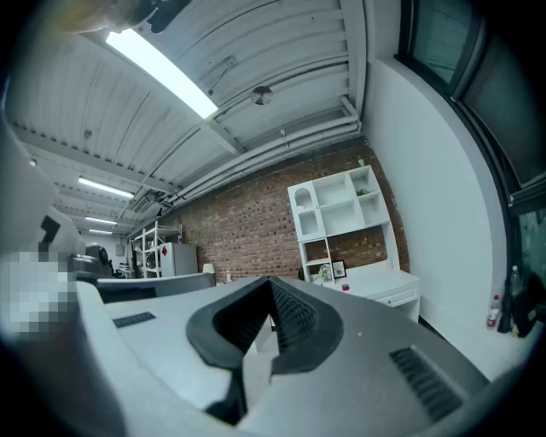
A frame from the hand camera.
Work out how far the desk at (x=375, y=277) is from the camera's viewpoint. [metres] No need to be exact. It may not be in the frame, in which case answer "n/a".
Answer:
1.0
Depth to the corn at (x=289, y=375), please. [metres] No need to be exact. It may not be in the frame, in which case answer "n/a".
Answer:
n/a
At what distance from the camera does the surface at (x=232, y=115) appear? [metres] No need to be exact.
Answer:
1.4
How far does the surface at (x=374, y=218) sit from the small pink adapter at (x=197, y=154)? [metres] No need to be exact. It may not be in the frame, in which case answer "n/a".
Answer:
n/a
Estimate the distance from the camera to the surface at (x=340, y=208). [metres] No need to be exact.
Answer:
1.5
